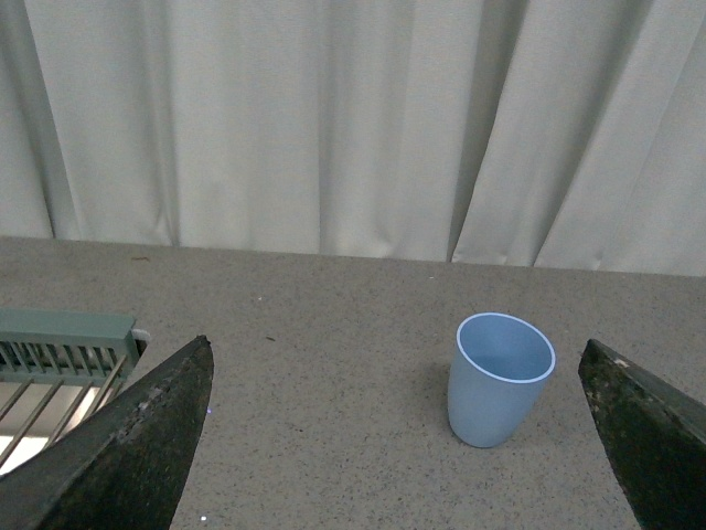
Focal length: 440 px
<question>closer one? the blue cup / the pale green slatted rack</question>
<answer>The blue cup is the nearer one.</answer>
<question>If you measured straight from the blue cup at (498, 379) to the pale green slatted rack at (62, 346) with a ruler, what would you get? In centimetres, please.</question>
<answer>44.9 centimetres or so.</answer>
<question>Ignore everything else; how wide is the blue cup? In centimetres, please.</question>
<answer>Around 7.4 centimetres across.</answer>
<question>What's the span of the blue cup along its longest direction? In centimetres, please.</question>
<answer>close to 11.8 centimetres</answer>
